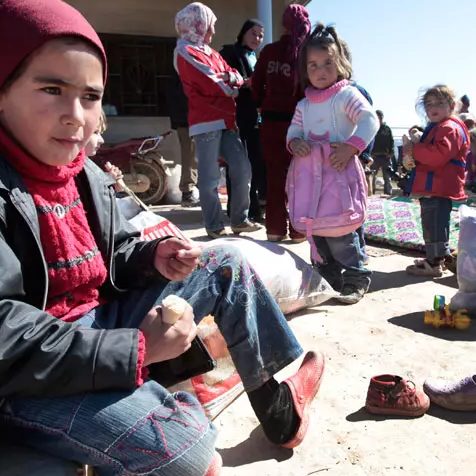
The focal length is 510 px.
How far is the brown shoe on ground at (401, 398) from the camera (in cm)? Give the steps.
Edge pixels: (366, 393), (430, 401)
Actual span ~ 24.2 cm
Span in the image = sqrt((430 - 366)**2 + (401 - 393)**2) = 64 px
Distance from the camera = focal length * actual span / span in the image = 510 * 24.2 / 64 = 192.8 cm
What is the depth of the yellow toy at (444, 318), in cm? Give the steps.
Edge pixels: (424, 316), (471, 320)
Actual span ~ 25.8 cm
Span in the image = sqrt((471 - 424)**2 + (320 - 316)**2) = 47 px
Distance from the camera = focal length * actual span / span in the image = 510 * 25.8 / 47 = 280.0 cm
